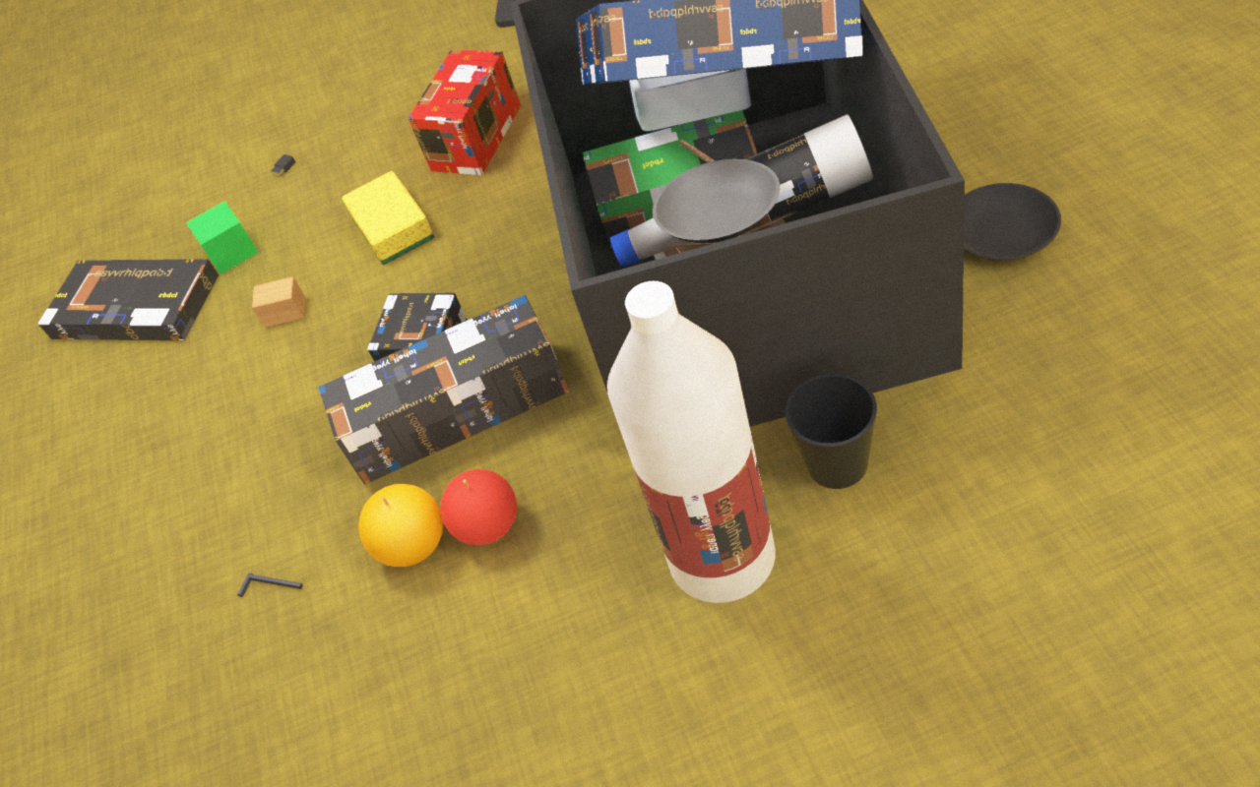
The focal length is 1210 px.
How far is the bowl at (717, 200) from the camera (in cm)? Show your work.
True size ≈ 10.7 cm
Opposite edges: (655, 219), (779, 183)
Apparent size = √((779 − 655)² + (219 − 183)²) = 129 px
Depth = focal length × true size ÷ apparent size = 1210 × 10.7 ÷ 129 = 100.4 cm
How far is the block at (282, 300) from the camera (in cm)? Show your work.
True size ≈ 5.4 cm
Opposite edges: (252, 308), (305, 295)
Apparent size = √((305 − 252)² + (308 − 295)²) = 55 px
Depth = focal length × true size ÷ apparent size = 1210 × 5.4 ÷ 55 = 118.8 cm
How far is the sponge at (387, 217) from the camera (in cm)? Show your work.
True size ≈ 6.5 cm
Opposite edges: (362, 231), (415, 202)
Apparent size = √((415 − 362)² + (231 − 202)²) = 60 px
Depth = focal length × true size ÷ apparent size = 1210 × 6.5 ÷ 60 = 131.1 cm
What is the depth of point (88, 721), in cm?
101.2
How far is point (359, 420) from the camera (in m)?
1.063
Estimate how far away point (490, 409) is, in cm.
110.3
